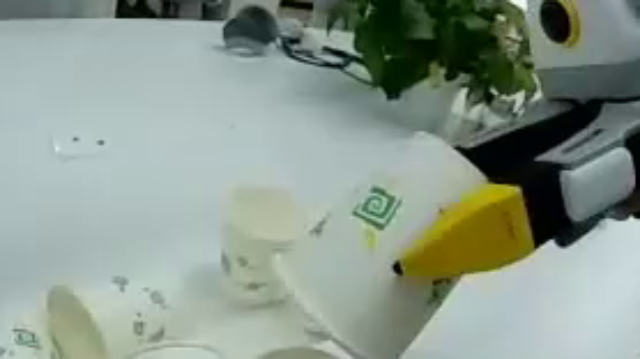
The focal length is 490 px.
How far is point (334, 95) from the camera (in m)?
0.948
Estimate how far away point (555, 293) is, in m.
0.526
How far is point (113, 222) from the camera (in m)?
0.446
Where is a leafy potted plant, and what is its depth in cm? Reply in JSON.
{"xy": [436, 40], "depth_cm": 78.2}
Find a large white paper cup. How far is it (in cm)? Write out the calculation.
Location: (337, 275)
Edges: (320, 327), (476, 171)
Size in the image = sqrt((476 - 320)^2 + (327 - 171)^2) = 221 px
Real size ≈ 8.5 cm
Distance from the camera = focal length * real size / size in the image = 490 * 8.5 / 221 = 18.8 cm
